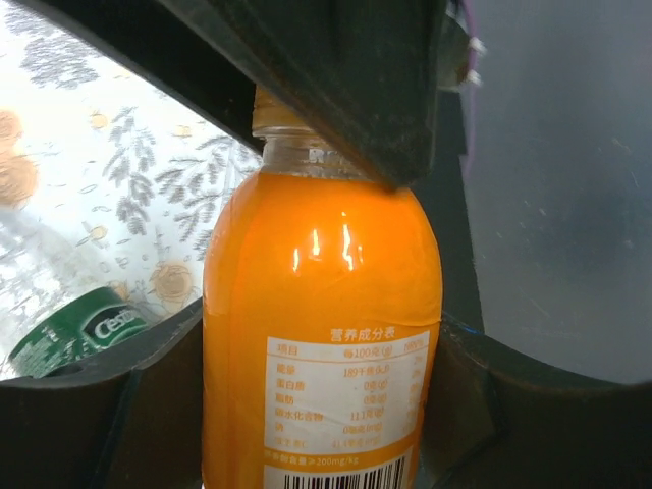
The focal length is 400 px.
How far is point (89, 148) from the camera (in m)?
0.297
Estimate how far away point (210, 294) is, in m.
0.092
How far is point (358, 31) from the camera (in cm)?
6.2
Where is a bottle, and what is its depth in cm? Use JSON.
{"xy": [322, 269], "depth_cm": 7.9}
